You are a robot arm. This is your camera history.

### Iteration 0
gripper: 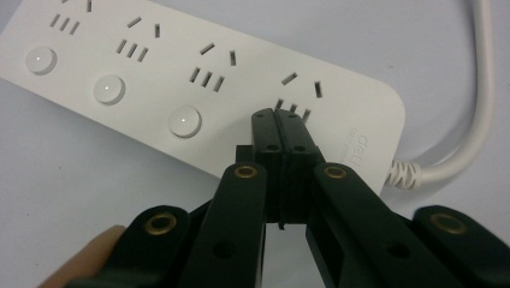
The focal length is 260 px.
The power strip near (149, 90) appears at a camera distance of 125 millimeters.

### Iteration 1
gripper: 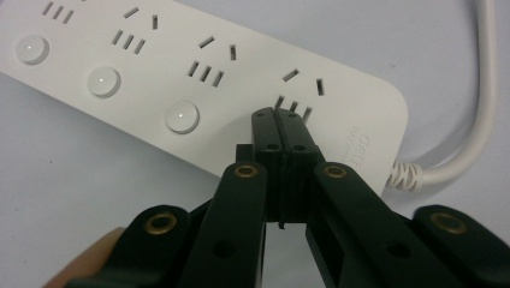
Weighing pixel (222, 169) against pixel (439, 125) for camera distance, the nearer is pixel (222, 169).
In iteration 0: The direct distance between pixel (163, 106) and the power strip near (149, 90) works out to 11 millimeters.
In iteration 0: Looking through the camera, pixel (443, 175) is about 118 millimeters away.
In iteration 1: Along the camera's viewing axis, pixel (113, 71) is 122 millimeters out.
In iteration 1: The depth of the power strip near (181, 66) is 122 millimeters.
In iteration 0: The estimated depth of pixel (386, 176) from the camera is 108 millimeters.
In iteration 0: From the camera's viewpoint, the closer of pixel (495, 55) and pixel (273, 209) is pixel (273, 209).
